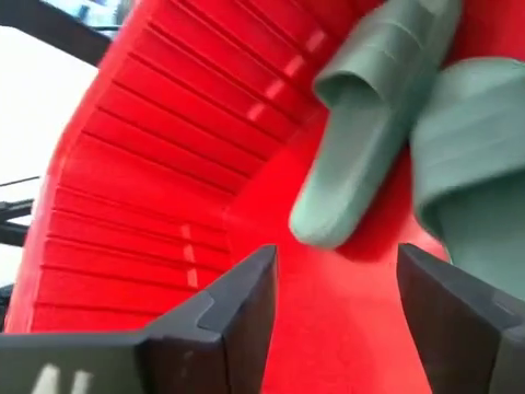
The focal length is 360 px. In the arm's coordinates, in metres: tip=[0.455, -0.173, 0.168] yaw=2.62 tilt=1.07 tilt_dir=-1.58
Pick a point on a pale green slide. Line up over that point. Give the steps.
Pale green slide: pixel (516, 203)
Spot straight below the gripper: (506, 326)
Error right in the image ≈ 0.032 m
Error up in the image ≈ 0.055 m
Image right, in the arm's axes = (cos(yaw), sin(yaw)) = (cos(2.62), sin(2.62)) = (-0.867, 0.498)
Image up, in the arm's axes = (-sin(yaw), cos(yaw)) = (-0.498, -0.867)
Move = error right × image right + error up × image up = 0.032 × (-0.867, 0.498) + 0.055 × (-0.498, -0.867) = (-0.055, -0.032) m
New position = tip + move = (0.455, -0.173) + (-0.055, -0.032) = (0.400, -0.205) m
Length of the move = √((-0.055)² + (-0.032)²) = 0.064 m
Lined up before the move (within 0.02 m)? 0.064 ≥ 0.02, so no
